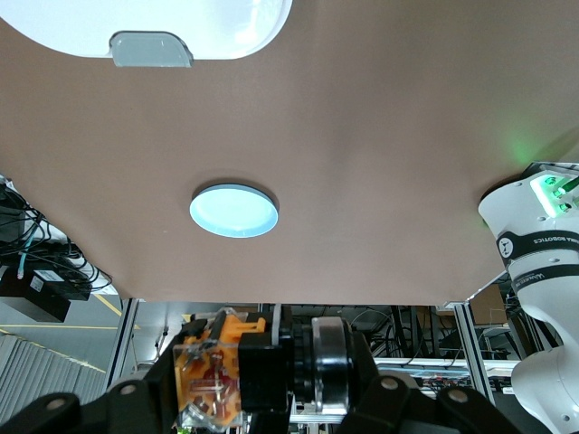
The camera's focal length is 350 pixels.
The camera sees pixel (435, 222) at a depth of 80.9 cm.
The 3D distance between pixel (563, 116) and pixel (386, 25) comes to 33.8 cm.
Seen from the camera, pixel (396, 268) lies at a depth of 101.7 cm.
Pixel (435, 222) lies at a distance from pixel (447, 279) of about 36.5 cm.
The distance from the camera to pixel (102, 21) comes out to 28.1 cm.
Comparing pixel (386, 25) with pixel (563, 116), the nearer to the camera is pixel (386, 25).
Between pixel (447, 279) and pixel (222, 80), the object deeper in the scene is pixel (447, 279).
